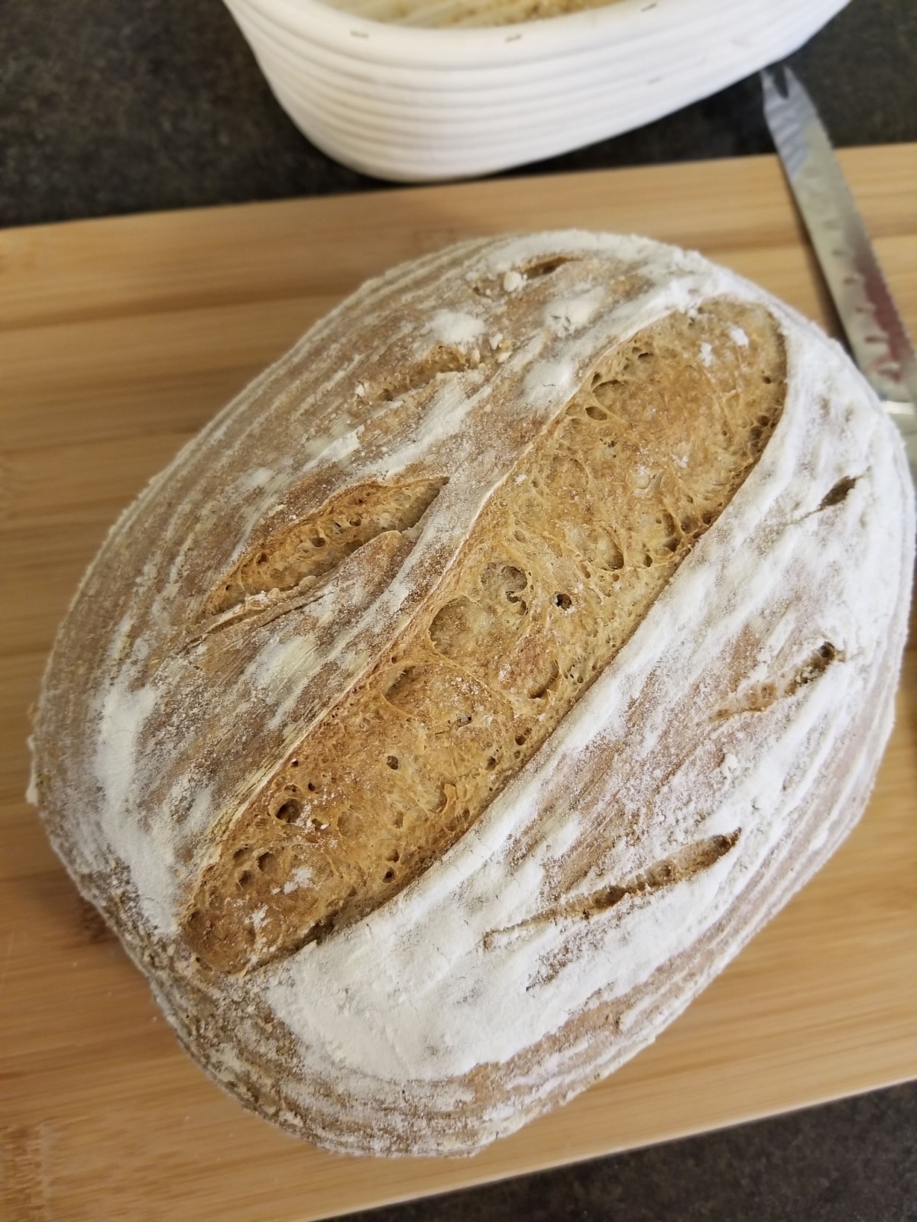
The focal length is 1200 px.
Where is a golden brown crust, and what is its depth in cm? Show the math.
Position in the image: (489, 628)
Endpoints: (205, 961), (763, 311)
Apparent size = √((763 − 205)² + (961 − 311)²) = 857 px
True size ≈ 18.5 cm
Depth = focal length × true size / apparent size = 1200 × 18.5 / 857 = 25.9 cm
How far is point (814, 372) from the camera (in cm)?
29.3
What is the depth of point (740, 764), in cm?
26.9
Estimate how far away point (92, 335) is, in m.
0.347
